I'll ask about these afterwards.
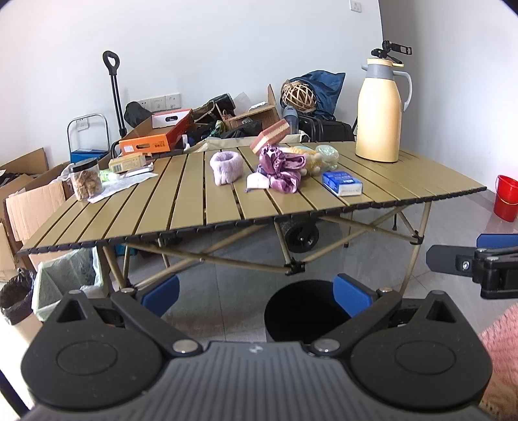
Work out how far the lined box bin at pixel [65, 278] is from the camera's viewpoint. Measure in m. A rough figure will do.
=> In camera coordinates, the lined box bin at pixel [65, 278] has a depth of 0.57 m.
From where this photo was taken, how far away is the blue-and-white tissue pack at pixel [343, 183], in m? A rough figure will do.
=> Looking through the camera, the blue-and-white tissue pack at pixel [343, 183] is about 0.43 m away.
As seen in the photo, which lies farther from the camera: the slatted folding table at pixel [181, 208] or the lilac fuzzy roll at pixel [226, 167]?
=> Of the slatted folding table at pixel [181, 208] and the lilac fuzzy roll at pixel [226, 167], the camera is farther from the lilac fuzzy roll.
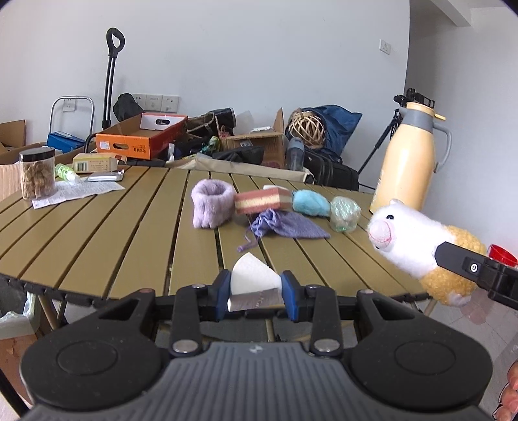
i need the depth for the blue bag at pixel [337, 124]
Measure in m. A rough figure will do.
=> The blue bag at pixel [337, 124] sits 1.12 m from the camera.
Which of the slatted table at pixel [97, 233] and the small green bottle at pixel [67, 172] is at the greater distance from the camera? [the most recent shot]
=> Of the two, the slatted table at pixel [97, 233] and the small green bottle at pixel [67, 172], the farther is the small green bottle.
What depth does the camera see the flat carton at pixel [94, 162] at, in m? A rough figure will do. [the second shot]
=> Looking through the camera, the flat carton at pixel [94, 162] is about 0.51 m away.
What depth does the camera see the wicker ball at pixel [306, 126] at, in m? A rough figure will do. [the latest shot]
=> From the look of it, the wicker ball at pixel [306, 126] is 1.13 m from the camera.
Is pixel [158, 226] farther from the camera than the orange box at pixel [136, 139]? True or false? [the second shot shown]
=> False
